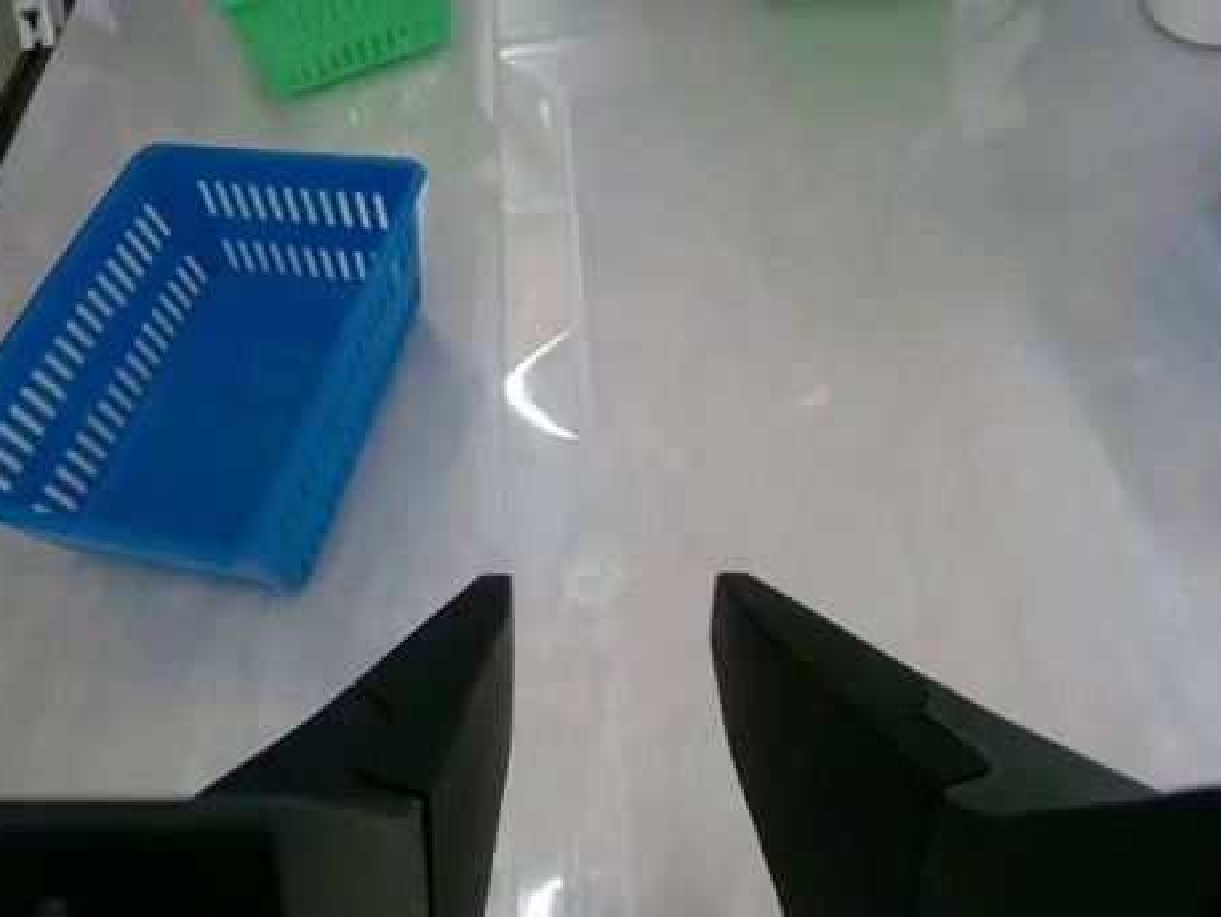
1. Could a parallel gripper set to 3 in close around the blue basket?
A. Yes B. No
B
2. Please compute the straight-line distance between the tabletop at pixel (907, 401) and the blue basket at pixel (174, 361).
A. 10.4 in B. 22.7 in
A
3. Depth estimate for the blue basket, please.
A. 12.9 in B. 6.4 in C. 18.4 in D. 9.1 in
A
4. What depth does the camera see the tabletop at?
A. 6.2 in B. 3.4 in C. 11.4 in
C
